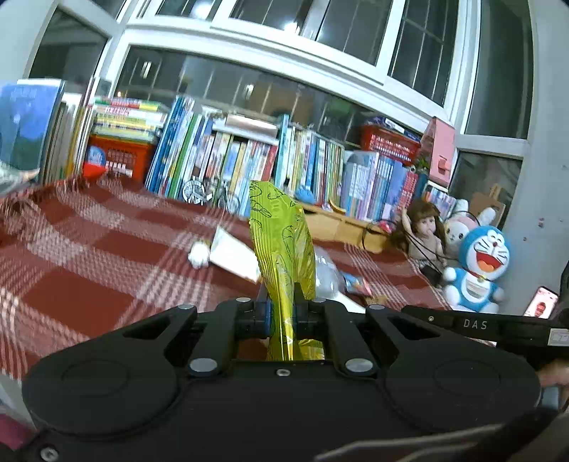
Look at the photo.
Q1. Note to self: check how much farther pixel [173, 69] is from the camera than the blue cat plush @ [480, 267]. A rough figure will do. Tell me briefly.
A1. Something like 13 in.

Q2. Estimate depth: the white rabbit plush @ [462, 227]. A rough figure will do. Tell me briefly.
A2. Around 28 in.

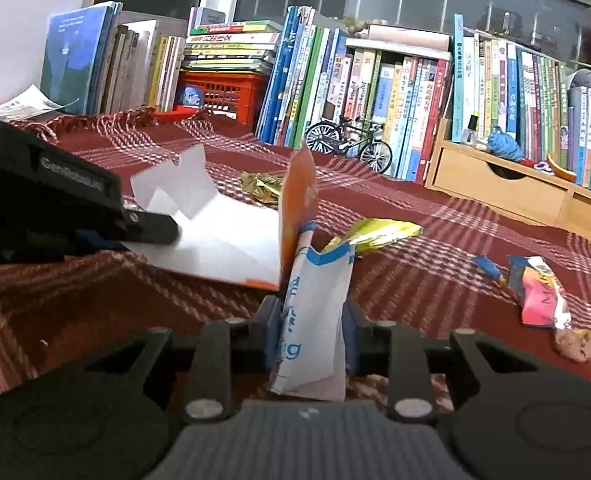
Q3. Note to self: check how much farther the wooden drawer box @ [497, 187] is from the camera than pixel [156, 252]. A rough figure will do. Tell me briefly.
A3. Something like 13 in.

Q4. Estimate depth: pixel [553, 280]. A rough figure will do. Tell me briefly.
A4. Around 9 in.

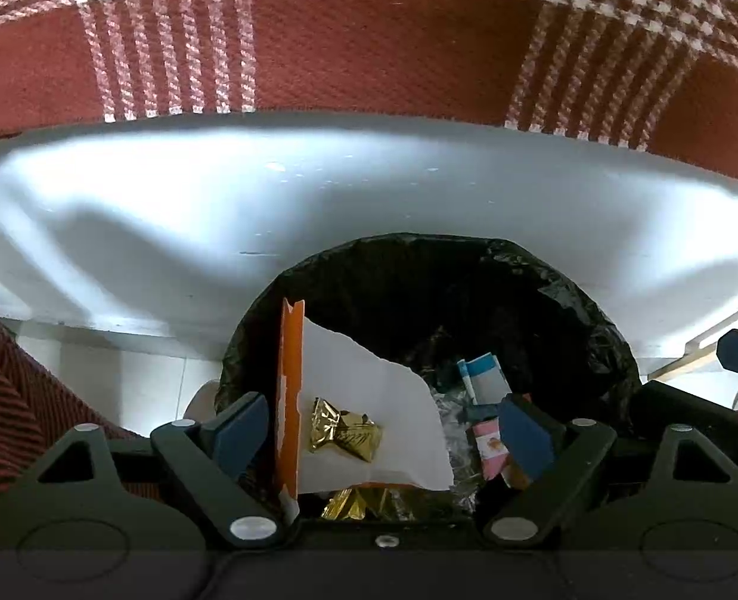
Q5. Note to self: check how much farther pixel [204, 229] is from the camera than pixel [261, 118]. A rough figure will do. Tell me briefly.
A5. Something like 4 in.

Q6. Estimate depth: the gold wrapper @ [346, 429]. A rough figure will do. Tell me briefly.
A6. Around 13 in.

